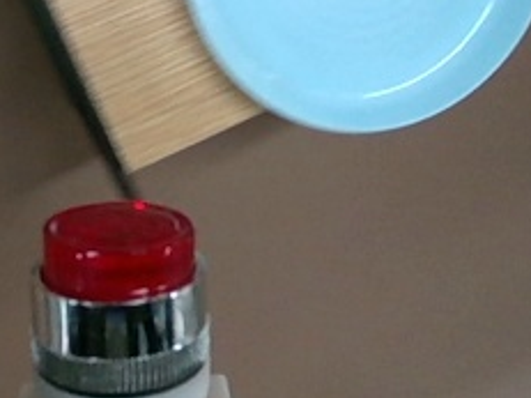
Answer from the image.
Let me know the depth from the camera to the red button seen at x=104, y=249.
Approx. 12.8 centimeters

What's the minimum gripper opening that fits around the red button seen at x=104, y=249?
Approx. 2.2 centimeters

